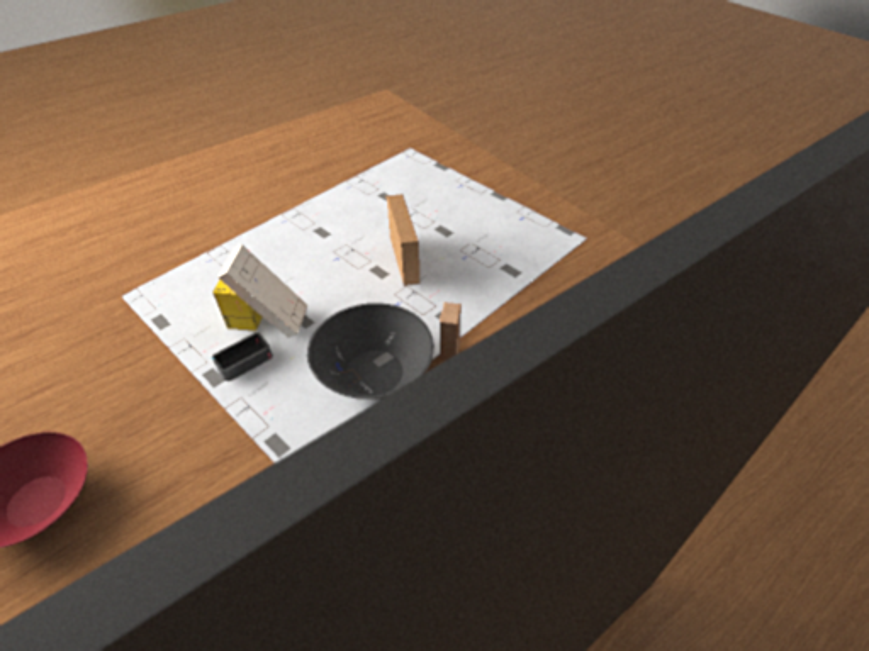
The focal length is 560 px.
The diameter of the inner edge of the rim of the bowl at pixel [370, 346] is 6.2 in.
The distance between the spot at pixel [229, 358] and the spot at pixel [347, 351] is 6.5 in.
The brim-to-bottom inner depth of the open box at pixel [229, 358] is 0.8 in.
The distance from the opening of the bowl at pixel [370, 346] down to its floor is 2.1 in.
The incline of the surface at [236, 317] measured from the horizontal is 90 degrees.
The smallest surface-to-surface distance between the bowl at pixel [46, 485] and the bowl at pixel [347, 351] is 10.4 in.
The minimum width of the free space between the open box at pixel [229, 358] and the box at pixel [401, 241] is 8.9 in.
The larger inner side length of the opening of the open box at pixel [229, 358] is 2.6 in.
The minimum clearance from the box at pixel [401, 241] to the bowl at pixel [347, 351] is 3.7 in.
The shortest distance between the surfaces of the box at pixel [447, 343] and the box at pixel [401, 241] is 4.9 in.
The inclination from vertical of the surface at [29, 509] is 90 degrees.
